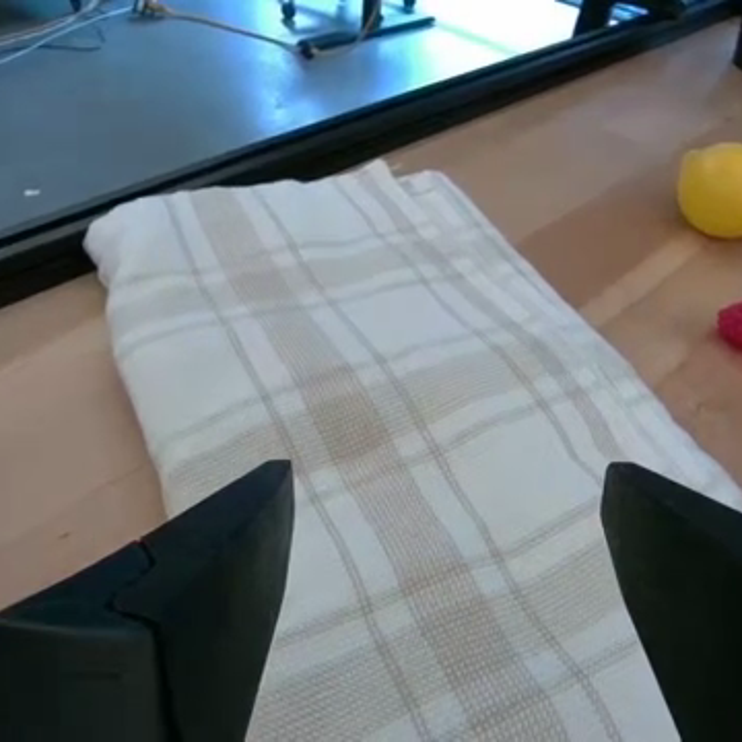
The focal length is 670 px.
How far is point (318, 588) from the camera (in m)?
0.178
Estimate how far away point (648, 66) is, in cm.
50.6
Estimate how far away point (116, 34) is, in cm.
266.6
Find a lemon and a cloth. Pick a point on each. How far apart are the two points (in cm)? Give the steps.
Lemon: pixel (728, 188), depth ≈ 32.2 cm
Cloth: pixel (347, 341), depth ≈ 24.1 cm
Offset in the image plane ≈ 19.7 cm
Depth offset = 32.2 − 24.1 = 8.1 cm
Total distance = √(offset in the image plane² + depth offset²) = √(19.7² + 8.1²) = 21.3 cm
